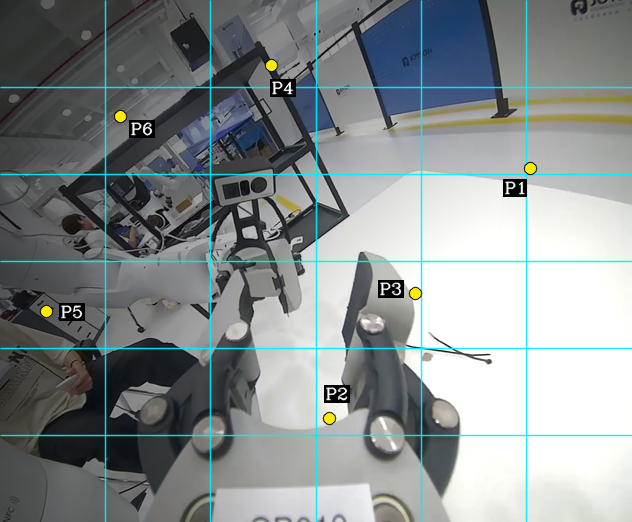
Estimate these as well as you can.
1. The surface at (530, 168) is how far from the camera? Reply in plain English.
The range from the camera to the surface at (530, 168) is 122.6 centimetres.
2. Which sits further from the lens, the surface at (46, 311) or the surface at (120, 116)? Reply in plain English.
Of the surface at (120, 116) and the surface at (46, 311), the more distant from the viewpoint is the surface at (120, 116).
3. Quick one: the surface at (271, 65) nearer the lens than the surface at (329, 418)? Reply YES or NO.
NO
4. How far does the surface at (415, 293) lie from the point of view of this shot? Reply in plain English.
The surface at (415, 293) sits 36.5 centimetres from the camera.
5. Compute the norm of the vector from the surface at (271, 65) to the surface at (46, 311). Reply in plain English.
Measured point to point, the surface at (271, 65) and the surface at (46, 311) are 328.5 centimetres apart.
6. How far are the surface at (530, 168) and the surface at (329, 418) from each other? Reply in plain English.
Straight-line distance, the surface at (530, 168) to the surface at (329, 418): 175.5 centimetres.
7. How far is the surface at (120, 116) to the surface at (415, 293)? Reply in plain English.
The estimated distance from the surface at (415, 293) to the surface at (120, 116) is 597.2 centimetres.
